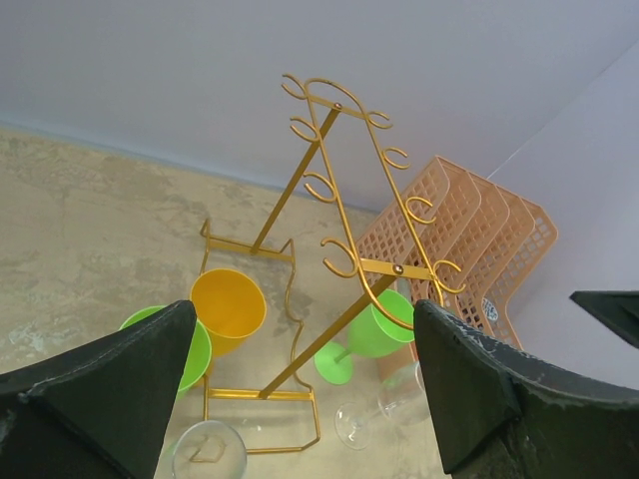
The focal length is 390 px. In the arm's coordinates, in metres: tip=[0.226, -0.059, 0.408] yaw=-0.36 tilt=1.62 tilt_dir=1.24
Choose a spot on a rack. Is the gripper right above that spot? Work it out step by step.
Rack: at (338, 200)
Where the gripper would land: below the image
Gap right in the image ≈ 0.062 m
Gap up in the image ≈ 0.176 m
Image right, in the arm's axes = (cos(yaw), sin(yaw)) = (cos(-0.36), sin(-0.36)) = (0.936, -0.352)
Image up, in the arm's axes = (-sin(yaw), cos(yaw)) = (0.352, 0.936)
Move = gap right × image right + gap up × image up = 0.062 × (0.936, -0.352) + 0.176 × (0.352, 0.936) = (0.120, 0.143) m
Target = tip + move = (0.226, -0.059) + (0.120, 0.143) = (0.346, 0.084) m
Length of the move = √(0.120² + 0.143²) = 0.187 m
Lined up (within 0.02 m)? 0.187 ≥ 0.02, so no
